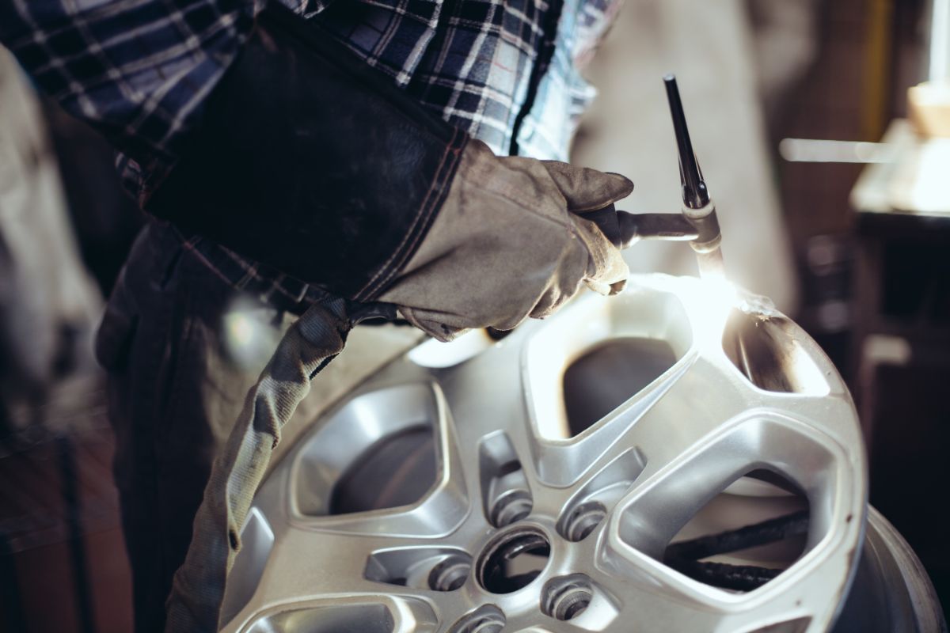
Let me know the depth of the leather welding glove located at x=381, y=193. Answer in a sentence.
Answer: It's roughly 864 millimeters from the lens.
What is the depth value of the center bore? Answer in a sentence.
Answer: That's 1008 millimeters.
What's the depth of the welding torch in this frame? Tell me briefly.
Answer: Roughly 929 millimeters.
Which lies at the greater depth: point x=419, y=175 or point x=196, y=311? Answer in a sentence.
Answer: That would be point x=196, y=311.
